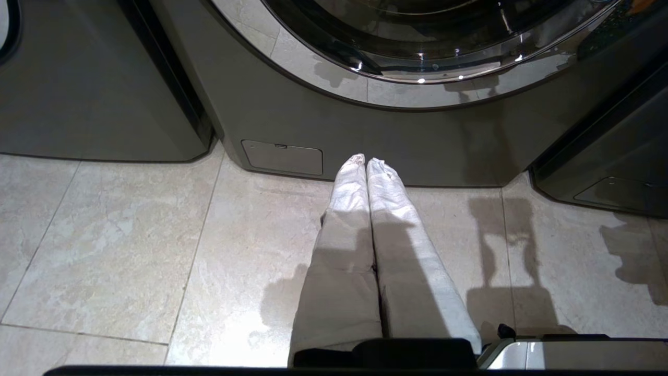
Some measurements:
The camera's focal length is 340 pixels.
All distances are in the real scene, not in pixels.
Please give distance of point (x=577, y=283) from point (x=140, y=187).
approximately 969 millimeters
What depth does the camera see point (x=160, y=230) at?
approximately 740 millimeters
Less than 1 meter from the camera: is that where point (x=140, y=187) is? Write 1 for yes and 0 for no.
1
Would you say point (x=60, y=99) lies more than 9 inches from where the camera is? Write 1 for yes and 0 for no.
1
